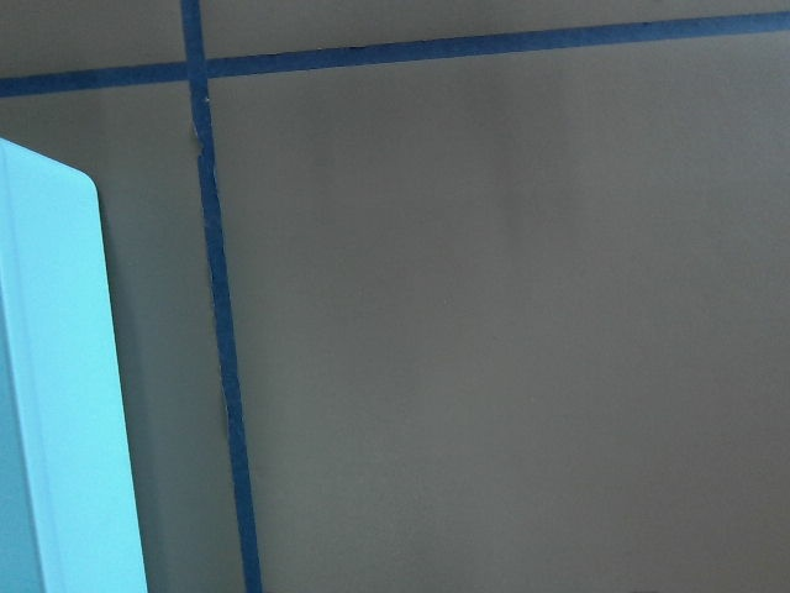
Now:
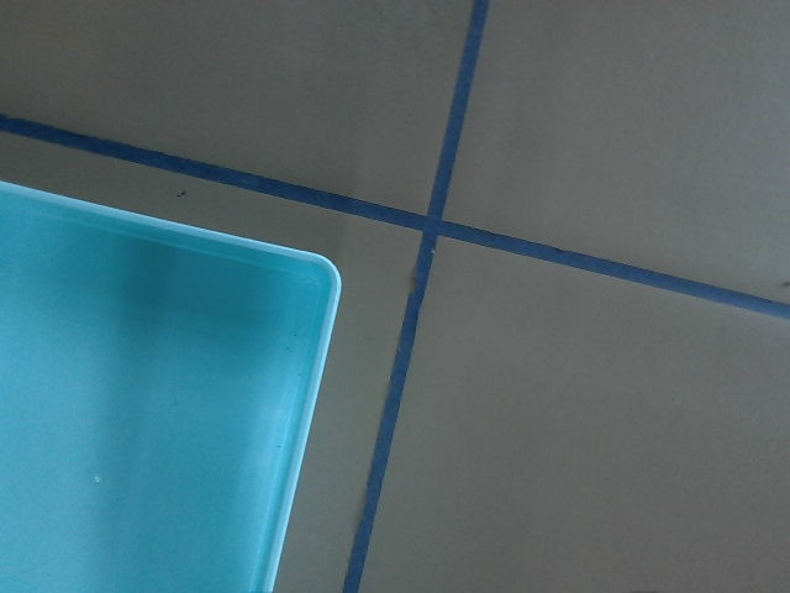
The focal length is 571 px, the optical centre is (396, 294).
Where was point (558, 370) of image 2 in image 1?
[401, 191]
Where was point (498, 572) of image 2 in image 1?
[404, 439]
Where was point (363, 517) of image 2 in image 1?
[231, 419]
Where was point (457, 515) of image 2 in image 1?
[336, 390]
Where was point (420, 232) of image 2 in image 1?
[185, 83]
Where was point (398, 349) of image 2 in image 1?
[206, 224]
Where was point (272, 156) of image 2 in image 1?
out of view
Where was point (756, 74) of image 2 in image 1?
out of view
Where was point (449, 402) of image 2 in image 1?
[285, 266]
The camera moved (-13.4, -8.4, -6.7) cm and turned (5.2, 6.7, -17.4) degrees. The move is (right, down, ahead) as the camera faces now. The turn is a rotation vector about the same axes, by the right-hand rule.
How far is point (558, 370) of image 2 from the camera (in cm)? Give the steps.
Match in image 1: (401, 191)
Lens distortion: small
Without the rotation = (401, 191) rotated by (-5.2, -6.7, 17.4) degrees = (358, 239)
Parallax in x = 358 - 558 = -200 px
Pixels from centre = 358 - 396 = -38 px
Depth = (focal length * move right - pixels from centre * move ahead) / parallax = (571 * (-13.4) - (-38) * (-6.7)) / (-200) = (-7651.4 - 254.6) / (-200) = -7906 / (-200) = 39.5 cm
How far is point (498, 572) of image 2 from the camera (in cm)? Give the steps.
Match in image 1: (404, 439)
Lens distortion: small
Without the rotation = (404, 439) rotated by (-5.2, -6.7, 17.4) degrees = (284, 482)
Parallax in x = 284 - 498 = -214 px
Pixels from centre = 284 - 396 = -112 px
Depth = (focal length * move right - pixels from centre * move ahead) / parallax = (571 * (-13.4) - (-112) * (-6.7)) / (-214) = (-7651.4 - 750.4) / (-214) = -8401.8 / (-214) = 39.3 cm
